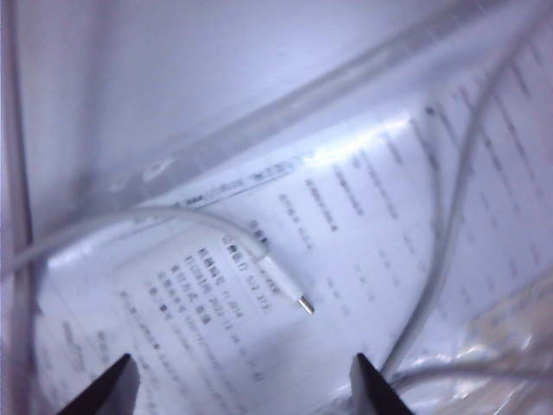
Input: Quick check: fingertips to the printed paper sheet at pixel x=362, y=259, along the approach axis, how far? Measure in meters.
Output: 0.050
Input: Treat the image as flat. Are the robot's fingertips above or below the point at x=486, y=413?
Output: above
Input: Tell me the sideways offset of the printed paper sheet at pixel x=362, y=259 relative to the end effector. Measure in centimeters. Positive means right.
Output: +3.7
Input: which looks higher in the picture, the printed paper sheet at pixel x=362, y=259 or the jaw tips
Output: the printed paper sheet at pixel x=362, y=259
